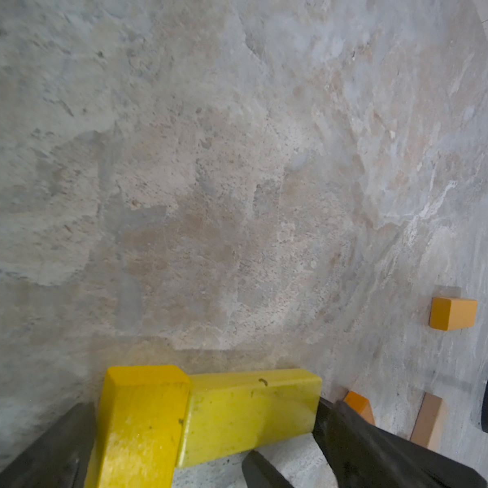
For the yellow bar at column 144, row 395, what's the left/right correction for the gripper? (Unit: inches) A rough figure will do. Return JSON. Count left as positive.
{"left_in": 1}
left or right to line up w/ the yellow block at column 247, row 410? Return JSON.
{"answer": "right"}
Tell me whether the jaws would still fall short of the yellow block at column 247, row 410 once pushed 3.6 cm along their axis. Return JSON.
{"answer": false}
